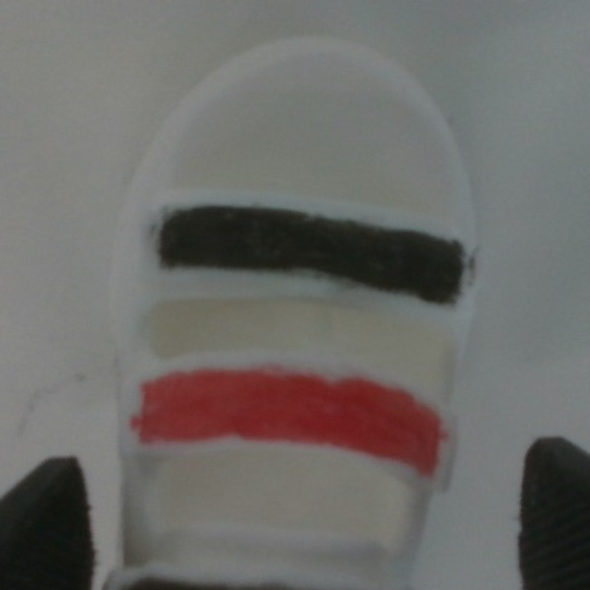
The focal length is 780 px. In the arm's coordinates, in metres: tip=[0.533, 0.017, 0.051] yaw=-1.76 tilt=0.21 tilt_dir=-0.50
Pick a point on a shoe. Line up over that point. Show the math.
Shoe: pixel (294, 370)
Where the gripper would land: (310, 514)
Offset right in the picture ~ -0.003 m
Offset up in the picture ~ 0.029 m
Picture right, in the arm's axes = (cos(yaw), sin(yaw)) = (cos(-1.76), sin(-1.76)) = (-0.188, -0.982)
Picture up, in the arm's axes = (-sin(yaw), cos(yaw)) = (0.982, -0.188)
Move = offset right * picture right + offset up * picture up = -0.003 * (-0.188, -0.982) + 0.029 * (0.982, -0.188) = (0.029, -0.003) m
Target = tip + move = (0.533, 0.017) + (0.029, -0.003) = (0.562, 0.014) m
Distance to move = sqrt(0.029**2 + (-0.003)**2) = 0.029 m
Lined up already (within 0.02 m)? 0.029 >= 0.02, so no
